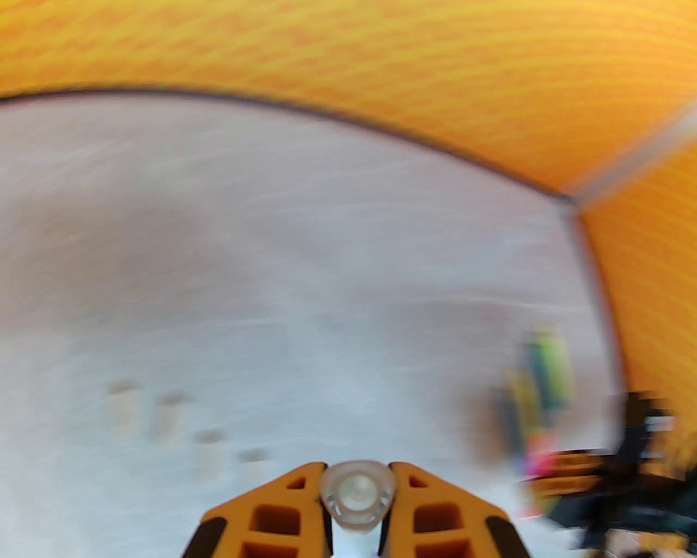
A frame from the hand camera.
<question>From where this photo was taken, how far away is the point at [225, 242]?</question>
<answer>~0.310 m</answer>
<question>Tell me if the point at [434, 219] is beyond 0.2 m from the camera. (Y/N)</question>
<answer>Y</answer>
<question>Which is at a greater distance from the camera, the point at [585, 511] or the point at [511, 46]?</question>
<answer>the point at [511, 46]</answer>
<question>How far into the scene is the point at [518, 105], counting from the camera?</question>
<answer>~0.468 m</answer>
<question>What's the distance from my viewpoint to the point at [502, 365]?</question>
<answer>~0.416 m</answer>
<question>Is the point at [612, 488] in excess of 0.1 m from the lens? (Y/N)</question>
<answer>Y</answer>
